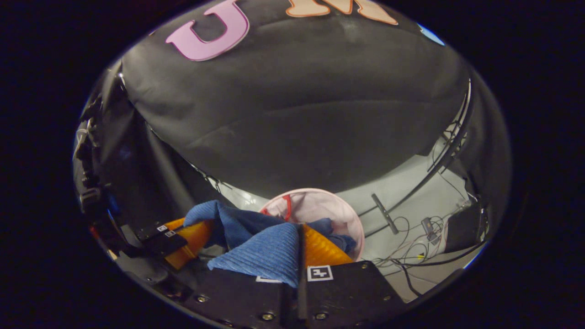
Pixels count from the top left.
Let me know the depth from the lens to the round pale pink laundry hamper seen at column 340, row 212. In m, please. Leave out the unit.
0.451

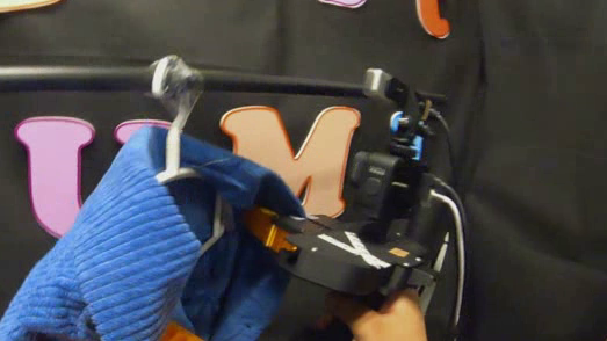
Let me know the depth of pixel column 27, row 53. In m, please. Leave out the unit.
0.463

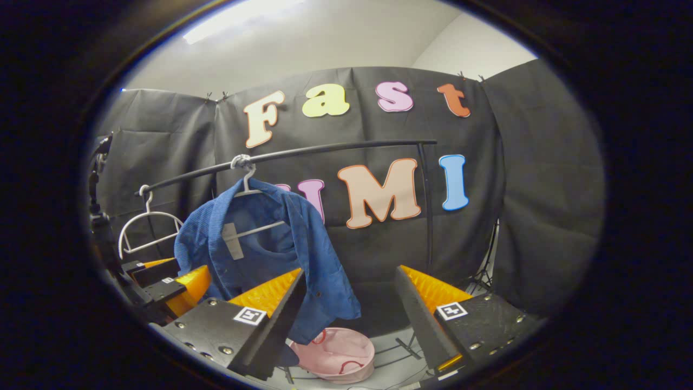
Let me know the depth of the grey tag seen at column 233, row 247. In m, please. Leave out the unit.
0.269

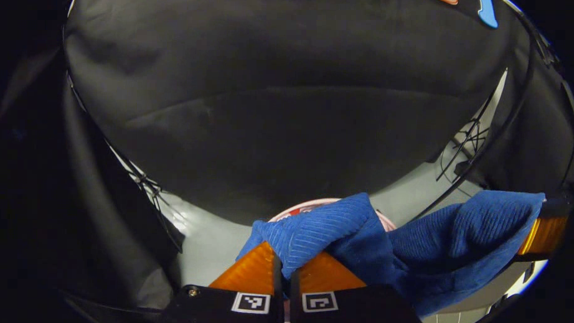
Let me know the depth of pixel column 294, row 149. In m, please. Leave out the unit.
0.565

